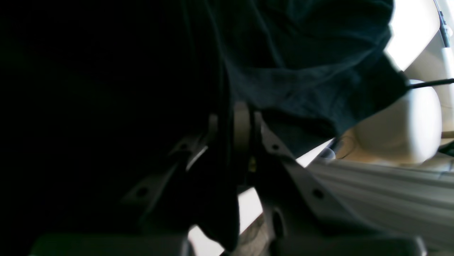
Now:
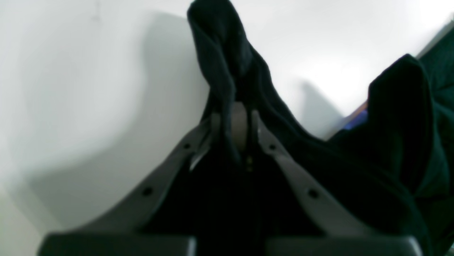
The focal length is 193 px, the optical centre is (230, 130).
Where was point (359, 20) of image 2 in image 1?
out of view
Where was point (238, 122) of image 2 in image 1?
moved
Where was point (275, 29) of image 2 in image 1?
out of view
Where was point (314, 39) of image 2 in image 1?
out of view
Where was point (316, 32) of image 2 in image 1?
out of view
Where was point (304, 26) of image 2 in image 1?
out of view
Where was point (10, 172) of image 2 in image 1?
out of view
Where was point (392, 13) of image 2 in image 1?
out of view
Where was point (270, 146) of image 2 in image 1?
on the gripper
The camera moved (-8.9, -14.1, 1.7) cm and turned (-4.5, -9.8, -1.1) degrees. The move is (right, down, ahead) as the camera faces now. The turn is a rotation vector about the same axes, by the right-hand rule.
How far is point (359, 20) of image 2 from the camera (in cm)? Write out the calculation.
Match in image 1: out of view, so can't triangulate
Depth ≈ 14.3 cm
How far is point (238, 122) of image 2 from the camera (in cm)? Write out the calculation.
Match in image 1: it moved, so can't triangulate
Depth ≈ 10.4 cm
